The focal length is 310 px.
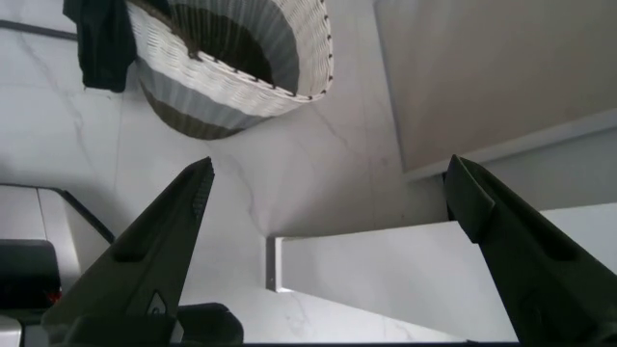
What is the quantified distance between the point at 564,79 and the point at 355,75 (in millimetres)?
657

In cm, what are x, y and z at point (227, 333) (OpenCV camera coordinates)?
(-10.1, 20.5, 39.4)

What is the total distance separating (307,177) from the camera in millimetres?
1034

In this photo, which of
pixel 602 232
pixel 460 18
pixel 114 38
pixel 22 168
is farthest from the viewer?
pixel 460 18

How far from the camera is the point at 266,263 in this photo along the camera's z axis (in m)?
0.921

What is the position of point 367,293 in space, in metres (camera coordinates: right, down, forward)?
(0.108, 0.213, 0.548)

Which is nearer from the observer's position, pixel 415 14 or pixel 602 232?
pixel 602 232

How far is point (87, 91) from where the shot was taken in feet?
2.696

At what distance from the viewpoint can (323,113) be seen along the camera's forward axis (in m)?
1.119

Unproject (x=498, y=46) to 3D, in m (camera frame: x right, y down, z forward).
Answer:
(0.598, -0.393, 0.956)

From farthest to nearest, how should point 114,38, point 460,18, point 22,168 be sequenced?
point 460,18 → point 22,168 → point 114,38

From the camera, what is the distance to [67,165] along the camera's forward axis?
0.769m

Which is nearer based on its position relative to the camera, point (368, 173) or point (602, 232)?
point (602, 232)

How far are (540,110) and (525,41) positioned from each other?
0.210m

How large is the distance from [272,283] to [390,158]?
0.663 meters

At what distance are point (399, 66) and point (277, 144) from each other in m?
0.641

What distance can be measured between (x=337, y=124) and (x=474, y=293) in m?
0.822

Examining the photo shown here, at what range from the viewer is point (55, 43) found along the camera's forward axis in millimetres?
817

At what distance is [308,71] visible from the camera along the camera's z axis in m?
0.700

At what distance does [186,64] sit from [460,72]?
909 millimetres

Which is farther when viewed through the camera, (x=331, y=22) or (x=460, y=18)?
(x=331, y=22)

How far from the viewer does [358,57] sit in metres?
1.256

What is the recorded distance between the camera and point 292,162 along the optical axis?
1.022 m
